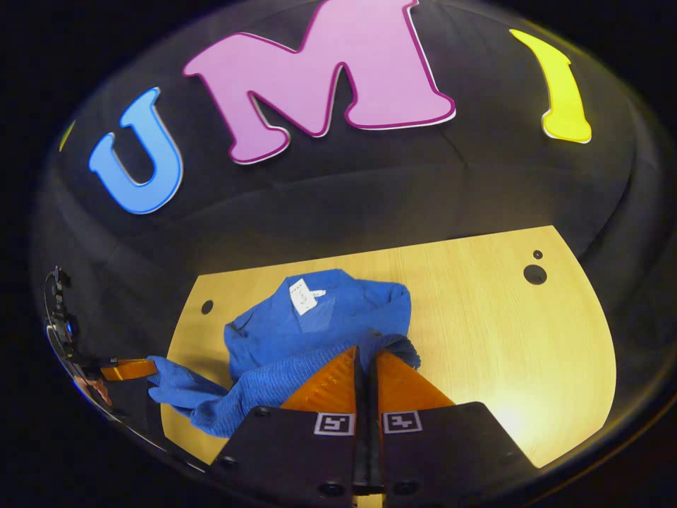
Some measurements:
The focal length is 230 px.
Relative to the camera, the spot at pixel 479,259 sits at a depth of 42 cm.
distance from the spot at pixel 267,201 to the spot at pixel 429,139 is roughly 32 cm
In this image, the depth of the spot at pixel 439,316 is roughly 36 cm.
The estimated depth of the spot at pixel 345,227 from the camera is 47 cm.
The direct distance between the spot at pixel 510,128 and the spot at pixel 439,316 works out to 40 cm.
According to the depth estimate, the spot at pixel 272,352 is 40 cm from the camera.
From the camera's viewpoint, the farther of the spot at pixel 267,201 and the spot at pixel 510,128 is the spot at pixel 267,201.
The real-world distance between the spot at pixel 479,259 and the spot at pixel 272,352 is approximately 48 cm.
